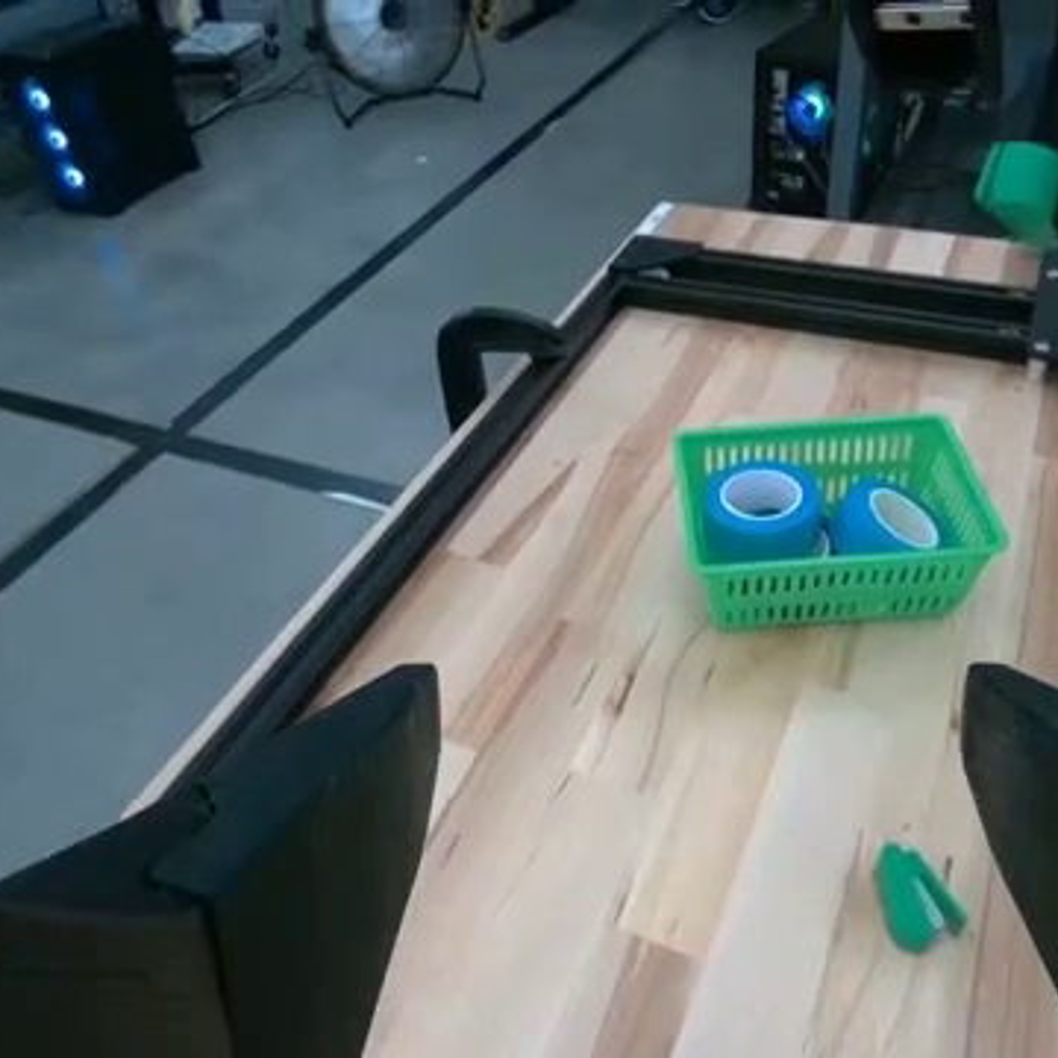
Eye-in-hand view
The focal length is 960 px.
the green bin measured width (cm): 15
